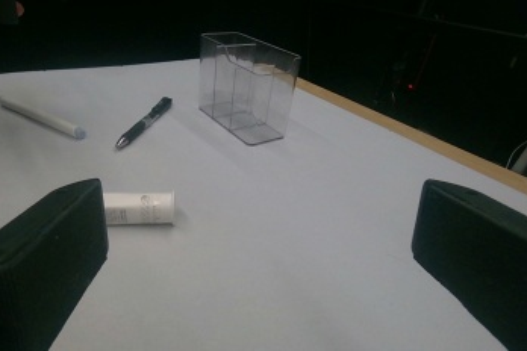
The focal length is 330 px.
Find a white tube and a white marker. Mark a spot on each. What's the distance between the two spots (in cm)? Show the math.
White tube: pixel (130, 208), depth: about 24.9 cm
White marker: pixel (68, 127), depth: about 36.6 cm
Difference across the image: about 12.8 cm
Depth difference = 36.6 - 24.9 = 11.7 cm
Straight-line distance = sqrt(difference across the image^2 + depth difference^2) = sqrt(12.8^2 + 11.7^2) = 17.3 cm
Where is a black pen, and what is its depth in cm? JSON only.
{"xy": [162, 106], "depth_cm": 44.2}
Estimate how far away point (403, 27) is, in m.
1.79
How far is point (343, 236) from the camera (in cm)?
27.3
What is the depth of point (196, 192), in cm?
30.5
